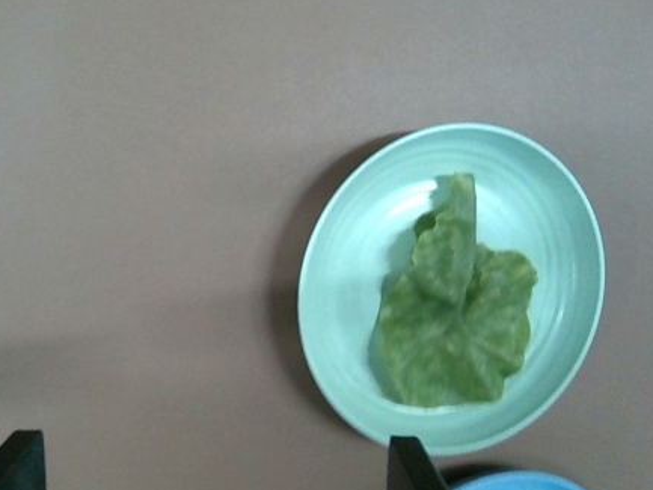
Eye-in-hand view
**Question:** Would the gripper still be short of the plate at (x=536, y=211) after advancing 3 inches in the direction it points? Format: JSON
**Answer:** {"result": true}

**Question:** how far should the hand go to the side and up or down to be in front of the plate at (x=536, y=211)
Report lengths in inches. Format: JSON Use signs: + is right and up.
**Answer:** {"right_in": 7.2, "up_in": 2.5}

